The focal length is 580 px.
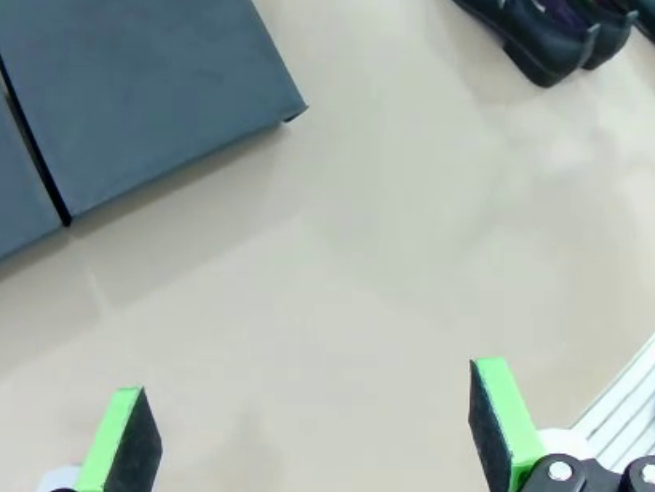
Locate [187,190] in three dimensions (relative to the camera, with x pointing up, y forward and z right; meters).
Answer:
(0.048, 0.492, -0.121)

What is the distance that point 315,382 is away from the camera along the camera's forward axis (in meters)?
0.473

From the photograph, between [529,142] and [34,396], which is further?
[529,142]

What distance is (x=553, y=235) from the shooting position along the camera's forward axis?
58.5 centimetres

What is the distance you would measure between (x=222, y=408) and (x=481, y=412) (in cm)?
35.3

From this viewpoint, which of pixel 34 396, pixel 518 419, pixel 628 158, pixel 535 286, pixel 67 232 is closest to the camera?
pixel 518 419

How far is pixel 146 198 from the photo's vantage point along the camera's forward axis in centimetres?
48.0

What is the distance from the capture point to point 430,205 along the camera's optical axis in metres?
0.554

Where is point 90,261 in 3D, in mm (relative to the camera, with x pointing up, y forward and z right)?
(-14, 452, -195)

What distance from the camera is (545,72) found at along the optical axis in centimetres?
61.6

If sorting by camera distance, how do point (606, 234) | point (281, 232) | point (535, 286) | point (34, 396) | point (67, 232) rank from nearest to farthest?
point (34, 396)
point (67, 232)
point (281, 232)
point (535, 286)
point (606, 234)

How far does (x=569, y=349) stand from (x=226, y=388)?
13.44 inches

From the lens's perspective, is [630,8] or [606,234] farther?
[630,8]

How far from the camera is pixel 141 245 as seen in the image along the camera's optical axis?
18.41 inches

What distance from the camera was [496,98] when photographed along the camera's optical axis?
24.42 inches

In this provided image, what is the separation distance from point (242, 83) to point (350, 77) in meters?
0.153

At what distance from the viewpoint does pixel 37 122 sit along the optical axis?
391 millimetres

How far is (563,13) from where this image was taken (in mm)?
592

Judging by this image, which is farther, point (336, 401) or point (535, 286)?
point (535, 286)

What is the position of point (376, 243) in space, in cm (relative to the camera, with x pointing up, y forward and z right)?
(0.2, 52.6, 4.4)

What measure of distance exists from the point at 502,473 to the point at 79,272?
0.414m

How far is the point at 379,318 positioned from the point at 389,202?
4.40 inches

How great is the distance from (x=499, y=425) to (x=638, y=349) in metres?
0.563
